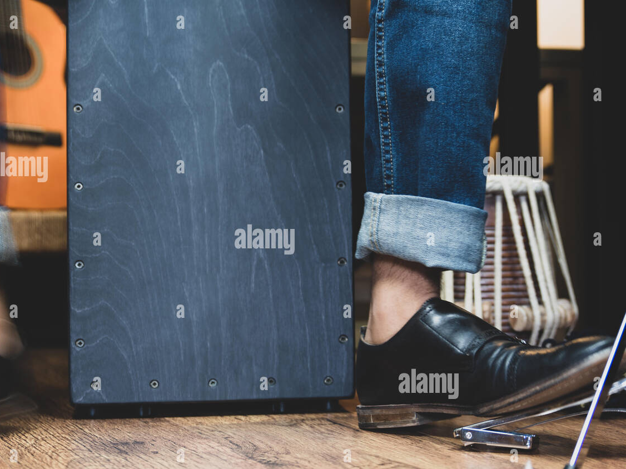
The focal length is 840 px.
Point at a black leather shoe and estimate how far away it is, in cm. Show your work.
Pixel: (464, 369)
Endpoints: (358, 376), (605, 360)
Size in the image = sqrt((605 - 358)^2 + (376 - 360)^2) = 248 px
Actual size ≈ 26.2 cm
Distance = focal length * actual size / size in the image = 840 * 26.2 / 248 = 88.7 cm
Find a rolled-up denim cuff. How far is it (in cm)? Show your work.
Pixel: (423, 232)
Endpoints: (362, 220), (485, 242)
Size in the image = sqrt((485 - 362)^2 + (242 - 220)^2) = 125 px
Actual size ≈ 13.2 cm
Distance = focal length * actual size / size in the image = 840 * 13.2 / 125 = 88.7 cm
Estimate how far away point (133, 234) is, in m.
1.047
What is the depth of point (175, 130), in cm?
105.1
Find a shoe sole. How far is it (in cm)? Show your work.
Pixel: (489, 408)
Endpoints: (359, 425), (624, 368)
Size in the image = sqrt((624 - 359)^2 + (425 - 368)^2) = 271 px
Actual size ≈ 27.1 cm
Distance = focal length * actual size / size in the image = 840 * 27.1 / 271 = 84.0 cm
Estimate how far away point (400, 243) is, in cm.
89.8
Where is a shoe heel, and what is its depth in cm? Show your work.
Pixel: (395, 416)
Endpoints: (357, 417), (457, 415)
Size in the image = sqrt((457 - 357)^2 + (417 - 415)^2) = 100 px
Actual size ≈ 11.0 cm
Distance = focal length * actual size / size in the image = 840 * 11.0 / 100 = 92.4 cm
